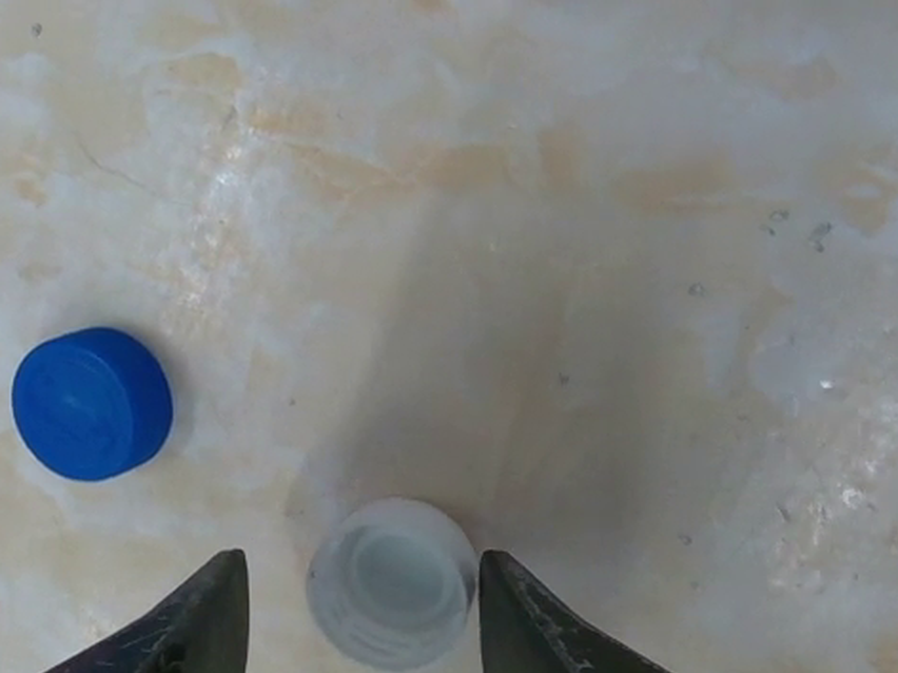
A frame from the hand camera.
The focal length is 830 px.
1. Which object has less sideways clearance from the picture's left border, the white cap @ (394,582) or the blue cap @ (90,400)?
the blue cap
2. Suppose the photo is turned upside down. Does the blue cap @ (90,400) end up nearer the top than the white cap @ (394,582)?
no
